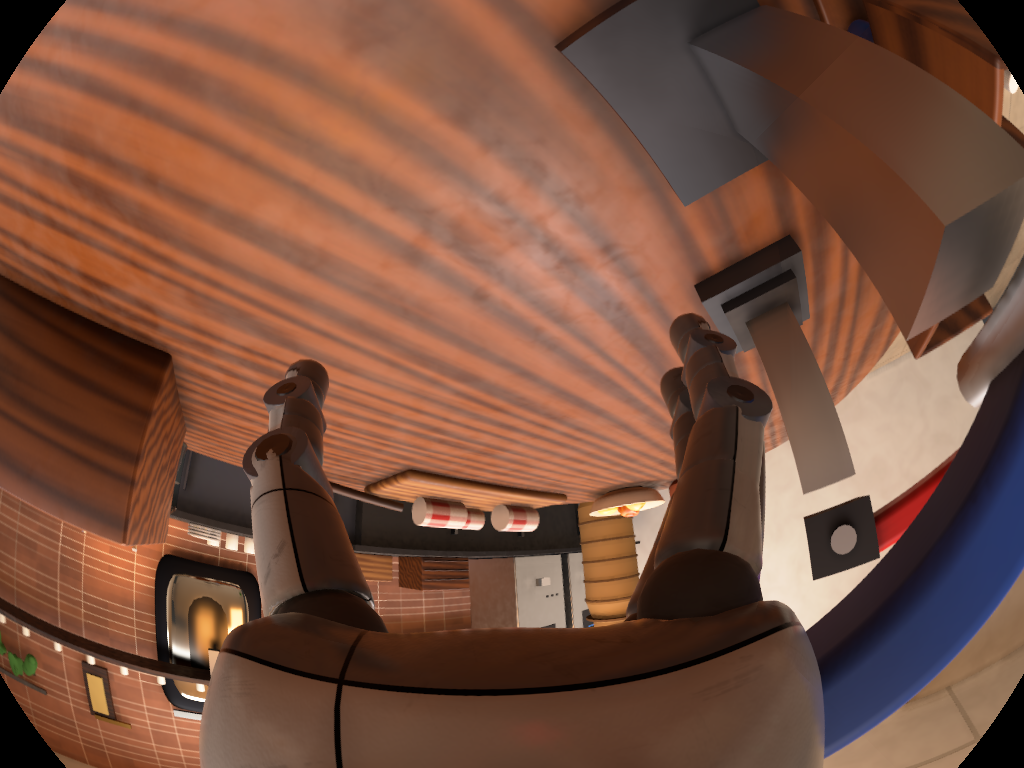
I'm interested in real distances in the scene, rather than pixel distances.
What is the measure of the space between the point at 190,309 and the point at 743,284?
1.806ft

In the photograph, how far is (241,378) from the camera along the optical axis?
0.392m

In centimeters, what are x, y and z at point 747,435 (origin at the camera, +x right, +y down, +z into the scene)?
(4.8, 1.1, 6.1)

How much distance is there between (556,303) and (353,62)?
25.3 cm

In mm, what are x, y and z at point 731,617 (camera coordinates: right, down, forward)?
(25, 26, 29)

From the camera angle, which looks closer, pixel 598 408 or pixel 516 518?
pixel 598 408

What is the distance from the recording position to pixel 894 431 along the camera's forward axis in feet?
6.533

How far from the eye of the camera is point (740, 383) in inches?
2.96

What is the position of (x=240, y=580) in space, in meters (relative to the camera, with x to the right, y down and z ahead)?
(-2.201, 1.593, 1.964)

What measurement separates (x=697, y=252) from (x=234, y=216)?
1.233 feet

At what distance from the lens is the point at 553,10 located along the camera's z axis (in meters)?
0.106

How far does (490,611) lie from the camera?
2.337 meters

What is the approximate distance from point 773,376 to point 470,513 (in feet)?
3.312

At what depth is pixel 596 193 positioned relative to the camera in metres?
0.214

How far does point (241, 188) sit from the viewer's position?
0.564 feet

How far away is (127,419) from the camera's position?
0.249m

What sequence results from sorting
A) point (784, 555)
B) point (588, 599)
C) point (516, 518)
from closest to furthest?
point (516, 518)
point (588, 599)
point (784, 555)

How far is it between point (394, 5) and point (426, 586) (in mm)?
2284

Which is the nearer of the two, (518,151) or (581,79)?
(581,79)

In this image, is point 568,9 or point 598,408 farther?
point 598,408

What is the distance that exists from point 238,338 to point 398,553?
1588 mm

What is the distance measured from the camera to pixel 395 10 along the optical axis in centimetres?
9.9

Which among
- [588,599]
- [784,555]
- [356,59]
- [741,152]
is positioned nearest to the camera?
[356,59]
